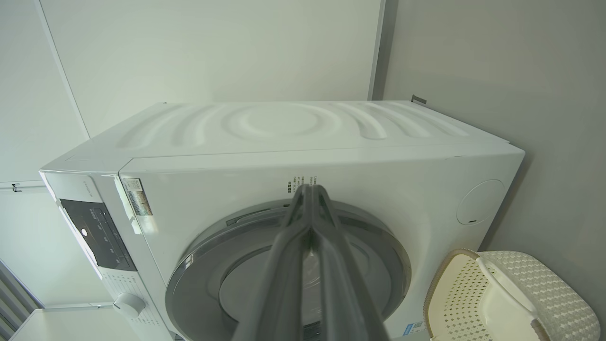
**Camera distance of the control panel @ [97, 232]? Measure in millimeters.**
330 mm

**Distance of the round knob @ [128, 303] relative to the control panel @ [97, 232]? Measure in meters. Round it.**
0.15 m

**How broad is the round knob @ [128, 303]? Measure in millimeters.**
48 mm

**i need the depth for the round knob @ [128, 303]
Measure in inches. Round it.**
15 in

